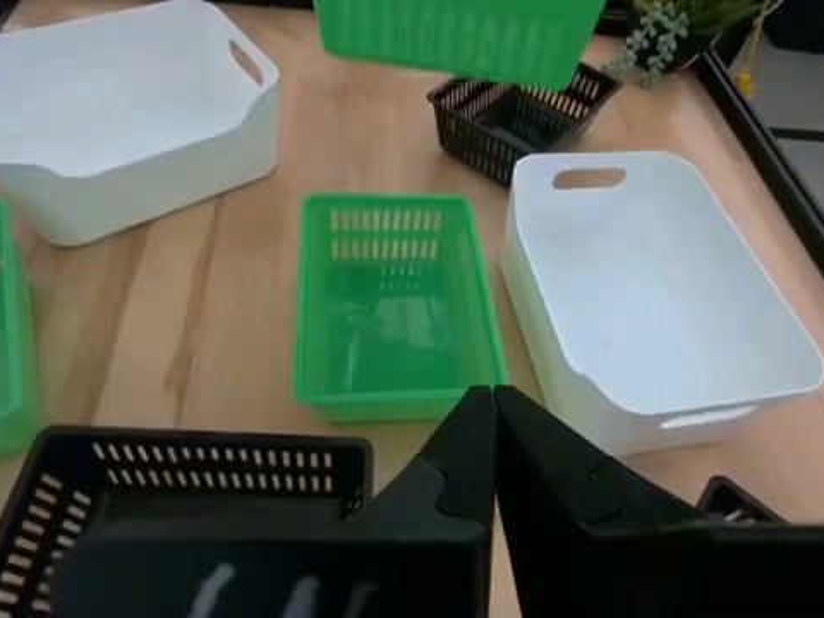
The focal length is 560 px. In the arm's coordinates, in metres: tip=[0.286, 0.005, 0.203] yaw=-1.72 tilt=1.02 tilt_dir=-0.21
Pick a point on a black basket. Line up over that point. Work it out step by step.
Black basket: at (179, 500)
Going straight down, the gripper lands at: (416, 603)
Error right in the image ≈ -0.122 m
Error up in the image ≈ 0.043 m
Image right, in the arm's axes = (cos(yaw), sin(yaw)) = (cos(-1.72), sin(-1.72)) = (-0.149, -0.989)
Image up, in the arm's axes = (-sin(yaw), cos(yaw)) = (0.989, -0.149)
Move = error right * image right + error up * image up = -0.122 * (-0.149, -0.989) + 0.043 * (0.989, -0.149) = (0.061, 0.114) m
New position = tip + move = (0.286, 0.005) + (0.061, 0.114) = (0.347, 0.119) m
Length of the move = sqrt(0.061^2 + 0.114^2) = 0.129 m
Lined up already (within 0.02 m)? 0.129 >= 0.02, so no
